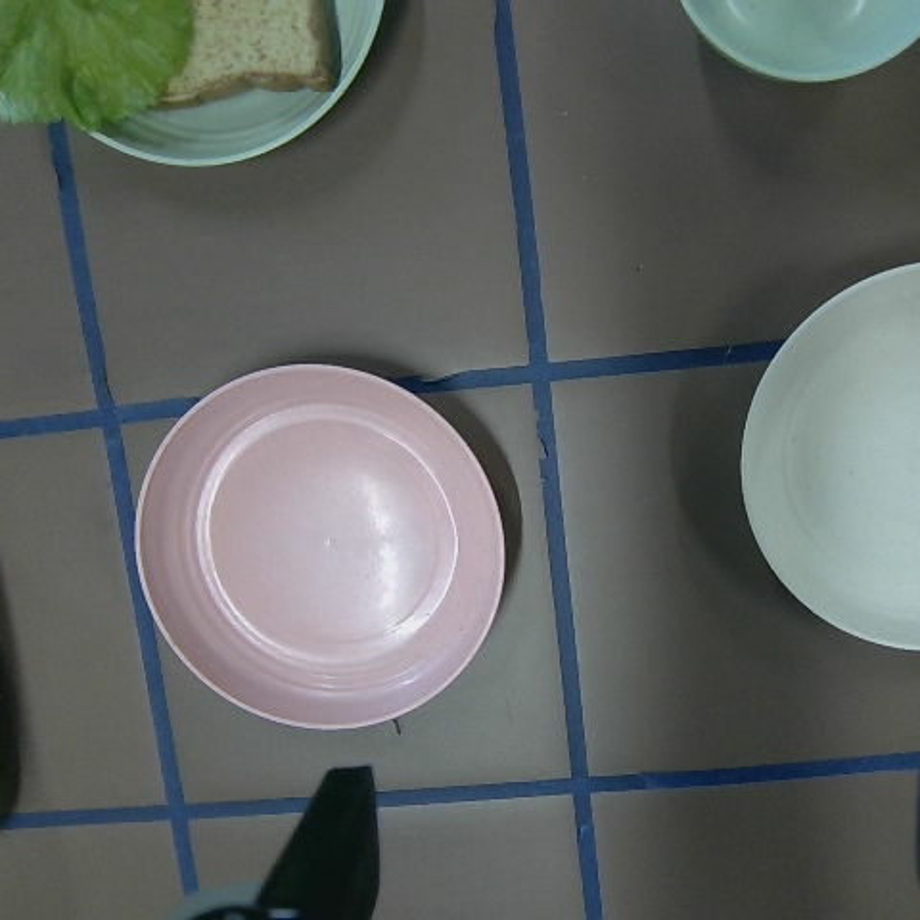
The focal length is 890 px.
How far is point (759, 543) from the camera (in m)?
0.47
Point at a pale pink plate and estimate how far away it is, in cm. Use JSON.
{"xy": [322, 535], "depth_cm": 50.6}
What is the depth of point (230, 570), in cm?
51.1
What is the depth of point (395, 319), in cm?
48.7
